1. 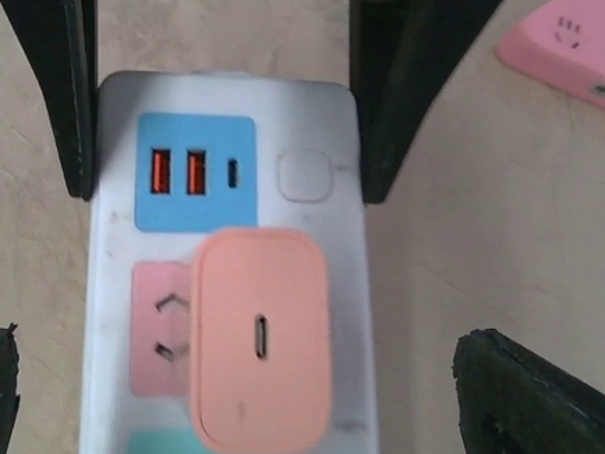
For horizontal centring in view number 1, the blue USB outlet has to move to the right.
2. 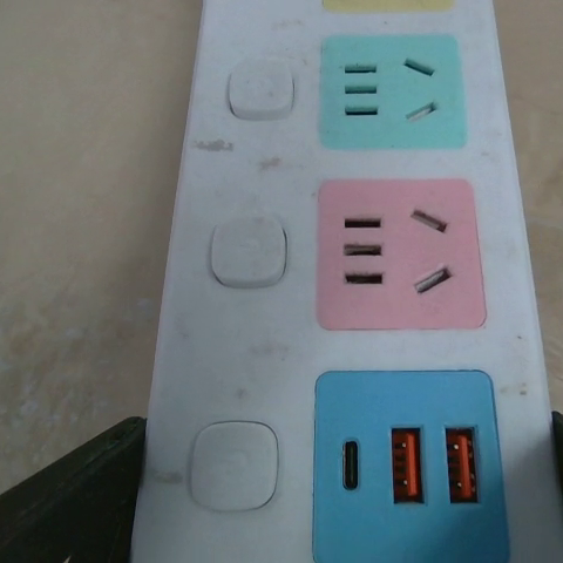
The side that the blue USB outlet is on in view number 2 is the right.
